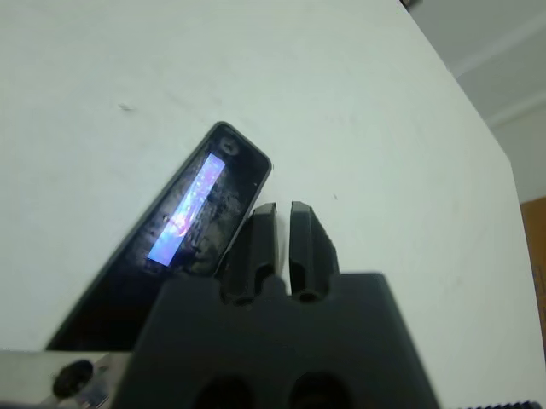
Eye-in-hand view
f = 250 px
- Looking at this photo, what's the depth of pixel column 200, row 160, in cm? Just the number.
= 10
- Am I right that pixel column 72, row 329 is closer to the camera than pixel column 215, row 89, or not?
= Yes.
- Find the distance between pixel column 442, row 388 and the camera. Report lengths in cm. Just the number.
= 16
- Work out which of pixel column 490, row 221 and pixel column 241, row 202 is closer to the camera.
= pixel column 241, row 202
